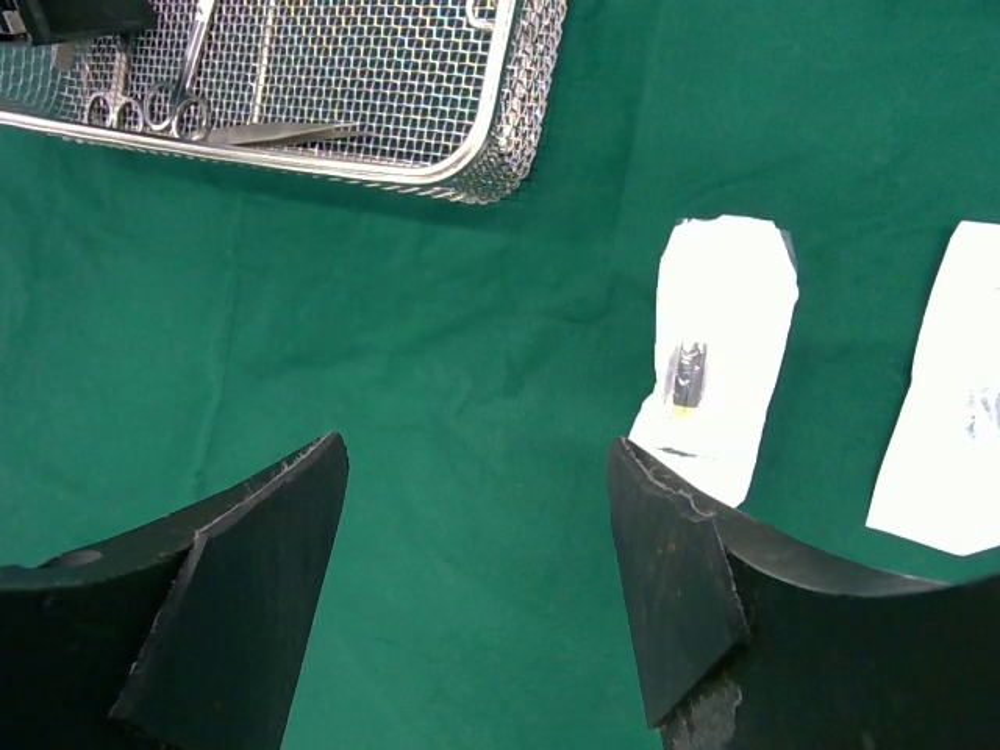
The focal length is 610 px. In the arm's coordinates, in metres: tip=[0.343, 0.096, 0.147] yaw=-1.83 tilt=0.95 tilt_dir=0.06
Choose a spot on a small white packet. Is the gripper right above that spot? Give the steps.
Small white packet: pixel (727, 292)
Spot straight below the gripper: (606, 421)
Gap right in the picture ≈ 0.050 m
Gap up in the picture ≈ 0.053 m
Picture right, in the arm's axes = (cos(yaw), sin(yaw)) = (cos(-1.83), sin(-1.83)) = (-0.256, -0.967)
Picture up, in the arm's axes = (-sin(yaw), cos(yaw)) = (0.967, -0.256)
Move = gap right × picture right + gap up × picture up = 0.050 × (-0.256, -0.967) + 0.053 × (0.967, -0.256) = (0.038, -0.062) m
Goal = tip + move = (0.343, 0.096) + (0.038, -0.062) = (0.381, 0.034) m
Length of the move = √(0.038² + (-0.062)²) = 0.073 m
Lined up (within 0.02 m)? 0.073 ≥ 0.02, so no
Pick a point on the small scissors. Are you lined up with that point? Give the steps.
Small scissors: pixel (113, 108)
Spot straight below the gripper: (606, 421)
Gap right in the picture ≈ -0.311 m
Gap up in the picture ≈ 0.185 m
Picture right, in the arm's axes = (cos(yaw), sin(yaw)) = (cos(-1.83), sin(-1.83)) = (-0.256, -0.967)
Picture up, in the arm's axes = (-sin(yaw), cos(yaw)) = (0.967, -0.256)
Move = gap right × picture right + gap up × picture up = -0.311 × (-0.256, -0.967) + 0.185 × (0.967, -0.256) = (0.259, 0.253) m
Goal = tip + move = (0.343, 0.096) + (0.259, 0.253) = (0.602, 0.349) m
Length of the move = √(0.259² + 0.253²) = 0.362 m
Lined up (within 0.02 m)? 0.362 ≥ 0.02, so no
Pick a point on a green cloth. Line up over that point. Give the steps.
Green cloth: pixel (207, 316)
Spot straight below the gripper: (606, 421)
Gap right in the picture ≈ -0.241 m
Gap up in the picture ≈ 0.054 m
Picture right, in the arm's axes = (cos(yaw), sin(yaw)) = (cos(-1.83), sin(-1.83)) = (-0.256, -0.967)
Picture up, in the arm's axes = (-sin(yaw), cos(yaw)) = (0.967, -0.256)
Move = gap right × picture right + gap up × picture up = -0.241 × (-0.256, -0.967) + 0.054 × (0.967, -0.256) = (0.114, 0.219) m
Goal = tip + move = (0.343, 0.096) + (0.114, 0.219) = (0.457, 0.315) m
Length of the move = √(0.114² + 0.219²) = 0.247 m
Lined up before the move (within 0.02 m)? 0.247 ≥ 0.02, so no
